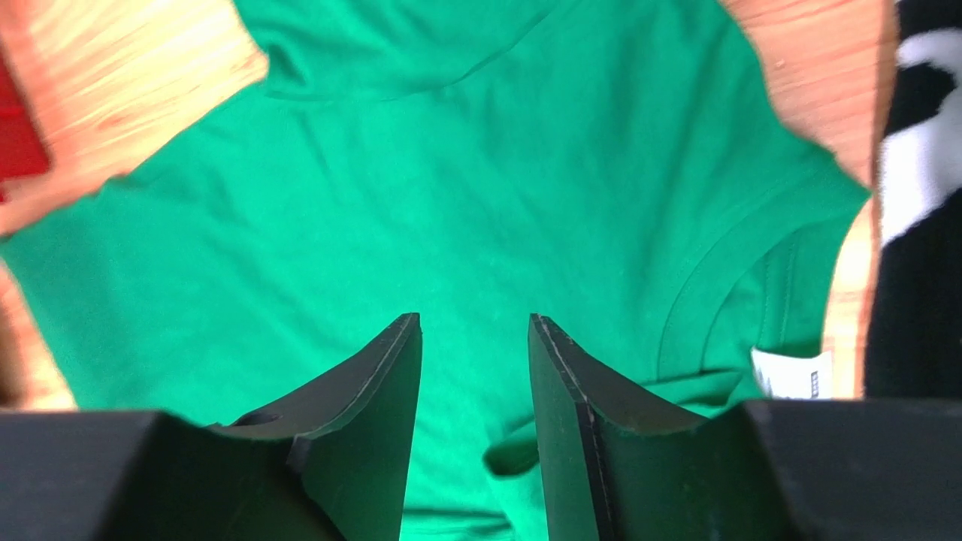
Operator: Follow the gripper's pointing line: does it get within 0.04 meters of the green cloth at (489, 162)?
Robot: Yes.
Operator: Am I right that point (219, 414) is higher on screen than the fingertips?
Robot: No.
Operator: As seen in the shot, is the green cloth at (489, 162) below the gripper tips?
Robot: No.
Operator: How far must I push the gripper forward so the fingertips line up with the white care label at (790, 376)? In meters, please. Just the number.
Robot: 0.020
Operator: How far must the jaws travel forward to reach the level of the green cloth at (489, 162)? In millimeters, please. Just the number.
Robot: 110
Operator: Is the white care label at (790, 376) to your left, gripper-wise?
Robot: No.
